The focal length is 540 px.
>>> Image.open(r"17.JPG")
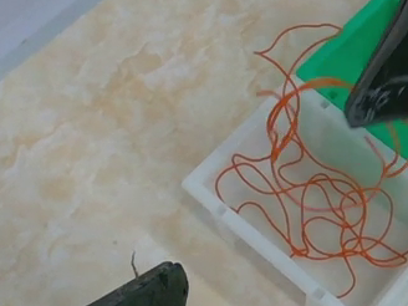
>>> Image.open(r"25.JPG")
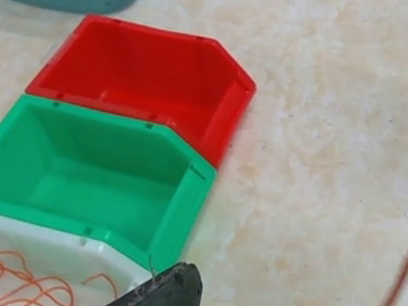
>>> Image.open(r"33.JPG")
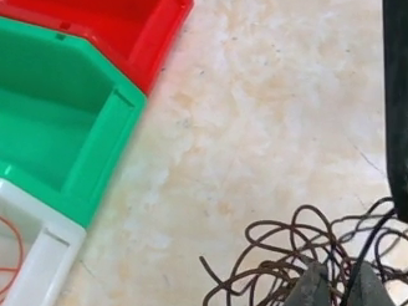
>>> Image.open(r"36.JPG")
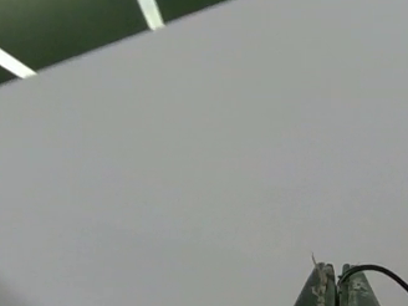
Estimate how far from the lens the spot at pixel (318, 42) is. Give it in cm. About 72.0 cm from the camera.
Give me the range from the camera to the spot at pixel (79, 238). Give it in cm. About 72.8 cm from the camera.
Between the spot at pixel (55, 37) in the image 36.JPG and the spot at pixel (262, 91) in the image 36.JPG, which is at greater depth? The spot at pixel (55, 37) in the image 36.JPG.
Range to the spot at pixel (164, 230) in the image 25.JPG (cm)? Somewhere near 47.7 cm.
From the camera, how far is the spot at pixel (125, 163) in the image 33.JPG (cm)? Roughly 46.4 cm.
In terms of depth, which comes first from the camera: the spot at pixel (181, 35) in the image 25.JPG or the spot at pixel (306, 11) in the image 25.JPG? The spot at pixel (181, 35) in the image 25.JPG, I think.
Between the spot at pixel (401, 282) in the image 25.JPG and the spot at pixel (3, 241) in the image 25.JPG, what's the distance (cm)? Roughly 33.1 cm.
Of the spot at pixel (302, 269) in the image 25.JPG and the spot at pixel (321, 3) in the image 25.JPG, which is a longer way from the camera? Looks like the spot at pixel (321, 3) in the image 25.JPG.
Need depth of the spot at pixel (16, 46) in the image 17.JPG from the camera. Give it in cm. Maybe 56.1 cm.
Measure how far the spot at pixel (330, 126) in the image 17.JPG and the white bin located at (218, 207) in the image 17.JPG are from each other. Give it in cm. Around 10.6 cm, point to point.
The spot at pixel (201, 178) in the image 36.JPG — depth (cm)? Roughly 72.0 cm.
